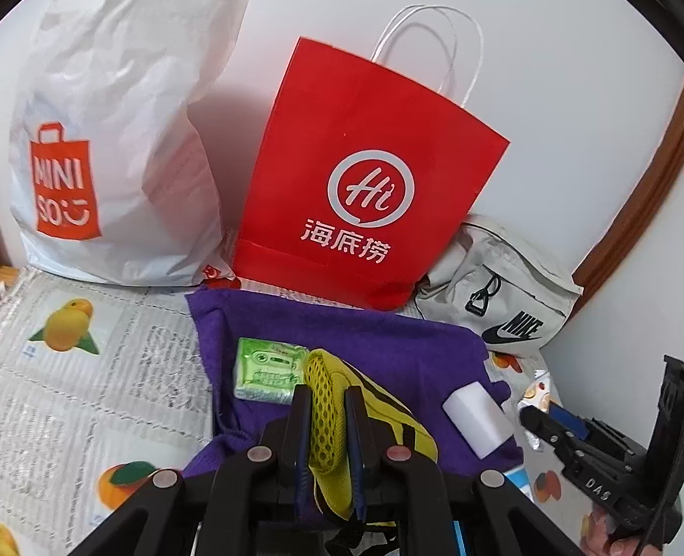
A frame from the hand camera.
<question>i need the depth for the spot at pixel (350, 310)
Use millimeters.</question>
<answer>~335 millimeters</answer>
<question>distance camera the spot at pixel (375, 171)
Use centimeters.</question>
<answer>~27.9 centimeters</answer>
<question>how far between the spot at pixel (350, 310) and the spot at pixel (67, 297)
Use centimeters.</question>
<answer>~31.5 centimeters</answer>
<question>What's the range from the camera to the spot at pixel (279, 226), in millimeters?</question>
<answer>~315 millimeters</answer>
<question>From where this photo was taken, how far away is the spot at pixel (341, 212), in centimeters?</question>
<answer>~30.7 centimeters</answer>
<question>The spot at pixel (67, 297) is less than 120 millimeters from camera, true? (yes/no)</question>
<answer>no</answer>
